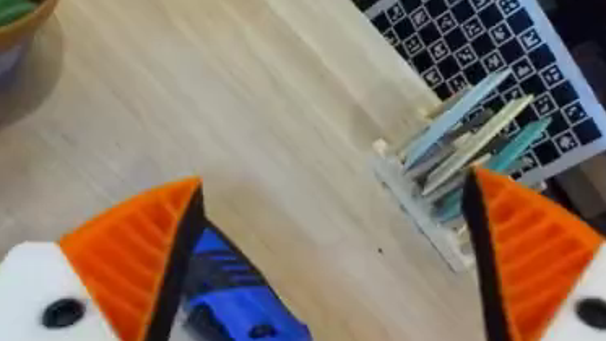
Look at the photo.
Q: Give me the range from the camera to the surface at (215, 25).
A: 0.470 m
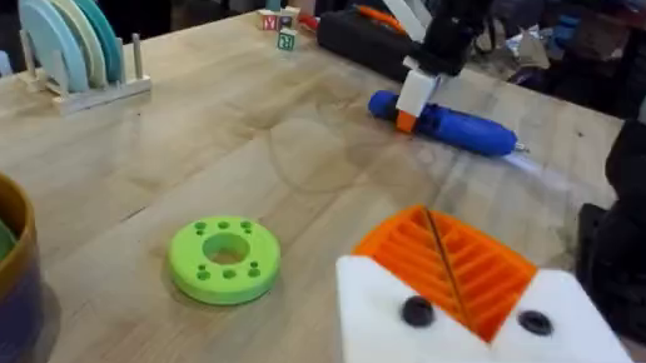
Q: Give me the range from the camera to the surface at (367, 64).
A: 0.836 m
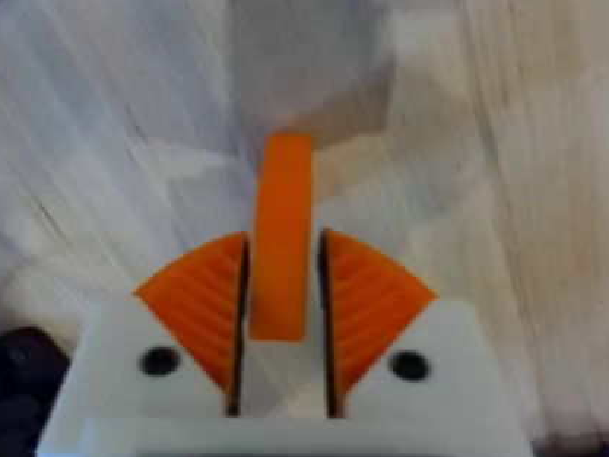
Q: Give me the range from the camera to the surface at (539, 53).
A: 0.228 m
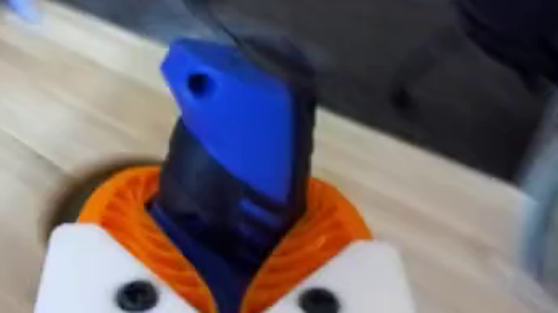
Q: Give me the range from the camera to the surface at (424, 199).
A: 0.635 m
